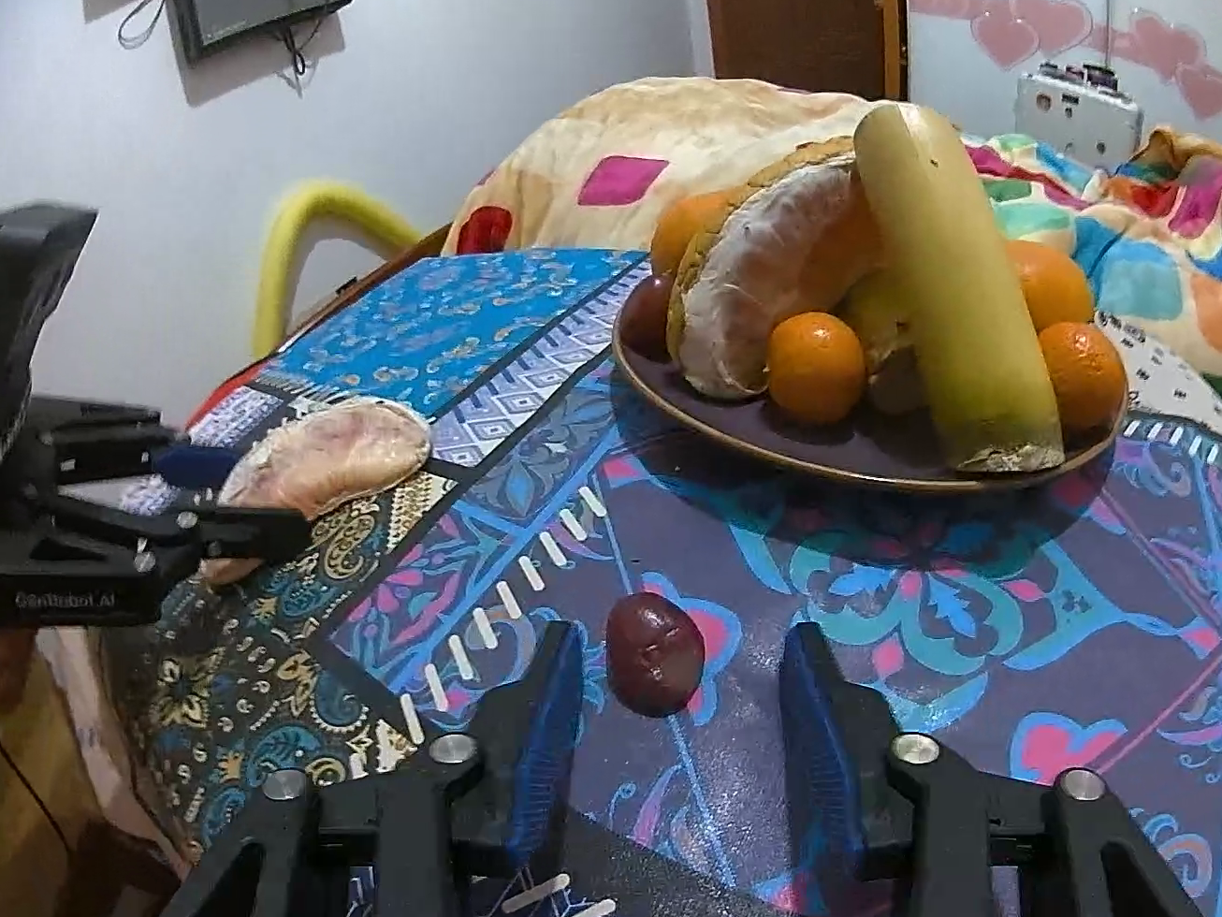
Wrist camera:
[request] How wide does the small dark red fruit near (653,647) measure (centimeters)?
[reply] 2.1 cm
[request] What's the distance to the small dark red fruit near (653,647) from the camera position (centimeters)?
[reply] 11.8 cm
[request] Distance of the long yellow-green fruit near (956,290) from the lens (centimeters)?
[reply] 12.8 cm
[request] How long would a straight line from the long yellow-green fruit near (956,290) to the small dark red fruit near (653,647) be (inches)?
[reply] 4.5 in
